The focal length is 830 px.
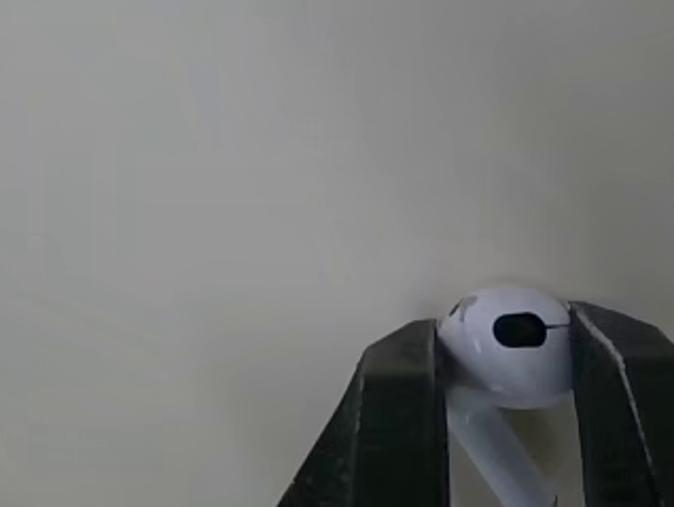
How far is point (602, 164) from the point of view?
3.79 inches

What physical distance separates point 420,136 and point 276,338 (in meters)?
0.033

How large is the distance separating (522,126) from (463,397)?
0.033 meters

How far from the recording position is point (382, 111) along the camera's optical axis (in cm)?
10.2

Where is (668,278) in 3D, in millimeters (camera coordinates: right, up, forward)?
(40, -3, 96)

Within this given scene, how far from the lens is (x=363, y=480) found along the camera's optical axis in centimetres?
6.9

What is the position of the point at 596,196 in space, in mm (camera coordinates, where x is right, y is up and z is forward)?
(31, 7, 97)

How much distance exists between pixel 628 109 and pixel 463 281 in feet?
0.096

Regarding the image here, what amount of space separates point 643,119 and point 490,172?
1.9cm

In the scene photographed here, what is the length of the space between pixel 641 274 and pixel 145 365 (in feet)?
0.228

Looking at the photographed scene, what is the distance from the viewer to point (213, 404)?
118mm

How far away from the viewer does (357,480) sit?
0.228ft

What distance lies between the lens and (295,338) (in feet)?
0.365

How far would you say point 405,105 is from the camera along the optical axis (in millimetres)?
104

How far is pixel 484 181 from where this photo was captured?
0.102 meters

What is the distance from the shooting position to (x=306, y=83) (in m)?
0.104

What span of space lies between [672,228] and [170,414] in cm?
7.4

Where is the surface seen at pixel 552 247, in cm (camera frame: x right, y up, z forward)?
(2.7, 0.1, 10.0)
